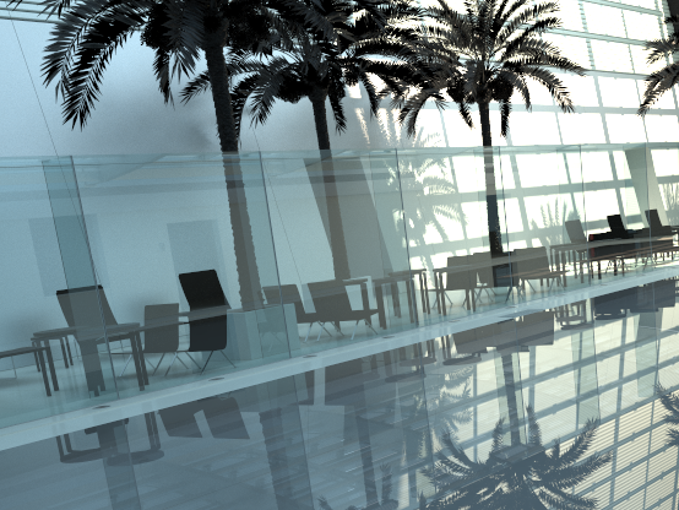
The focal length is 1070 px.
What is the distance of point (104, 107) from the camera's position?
2145 centimetres

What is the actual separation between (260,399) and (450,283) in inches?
263

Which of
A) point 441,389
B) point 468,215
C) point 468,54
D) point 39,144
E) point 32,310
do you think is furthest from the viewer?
point 468,54

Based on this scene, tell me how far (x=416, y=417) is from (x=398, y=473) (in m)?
2.09

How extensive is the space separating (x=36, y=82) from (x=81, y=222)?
890cm

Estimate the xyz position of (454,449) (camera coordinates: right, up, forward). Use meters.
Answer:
(0.81, -1.35, 7.56)

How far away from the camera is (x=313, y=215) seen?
1514cm

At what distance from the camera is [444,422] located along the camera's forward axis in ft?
28.4

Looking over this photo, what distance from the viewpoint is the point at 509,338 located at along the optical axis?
14.1 m

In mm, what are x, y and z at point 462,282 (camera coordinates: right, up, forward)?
(1992, -424, 17695)

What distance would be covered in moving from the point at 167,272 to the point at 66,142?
26.8ft

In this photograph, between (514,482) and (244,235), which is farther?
(244,235)

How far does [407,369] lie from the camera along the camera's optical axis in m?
12.3

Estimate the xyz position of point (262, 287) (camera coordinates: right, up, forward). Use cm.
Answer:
(-99, -43, 1430)

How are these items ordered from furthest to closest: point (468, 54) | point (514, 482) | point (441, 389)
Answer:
point (468, 54) > point (441, 389) > point (514, 482)

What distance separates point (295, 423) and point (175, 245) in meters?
4.33

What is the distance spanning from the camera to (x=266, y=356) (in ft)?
46.6

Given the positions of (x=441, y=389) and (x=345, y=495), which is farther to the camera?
(x=441, y=389)

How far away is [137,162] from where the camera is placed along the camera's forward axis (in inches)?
513

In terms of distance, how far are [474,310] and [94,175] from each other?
7438mm

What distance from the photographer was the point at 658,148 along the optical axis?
23567mm

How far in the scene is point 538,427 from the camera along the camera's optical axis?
26.1 feet

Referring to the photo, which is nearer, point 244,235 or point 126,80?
point 244,235
